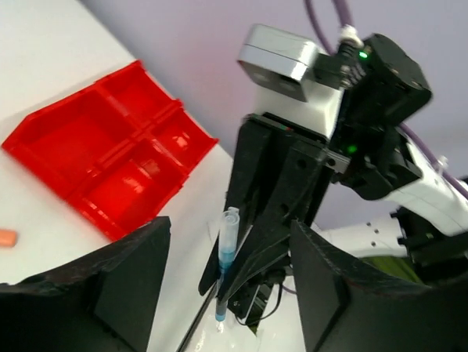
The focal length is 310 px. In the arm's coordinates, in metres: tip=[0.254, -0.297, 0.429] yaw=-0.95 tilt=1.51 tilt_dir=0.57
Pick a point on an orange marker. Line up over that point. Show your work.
Orange marker: pixel (1, 236)
Where the gripper would land: (52, 339)
Gap right in the image ~ -0.107 m
Gap up in the image ~ 0.116 m
Image right, in the arm's axes = (cos(yaw), sin(yaw)) = (cos(-0.95), sin(-0.95)) = (0.582, -0.813)
Image up, in the arm's axes = (-sin(yaw), cos(yaw)) = (0.813, 0.582)
Move = gap right * image right + gap up * image up = -0.107 * (0.582, -0.813) + 0.116 * (0.813, 0.582) = (0.032, 0.155) m
Target = tip + move = (0.254, -0.297) + (0.032, 0.155) = (0.286, -0.142) m
Length of the move = sqrt(0.032**2 + 0.155**2) = 0.158 m
Lined up already (within 0.02 m)? 0.158 >= 0.02, so no
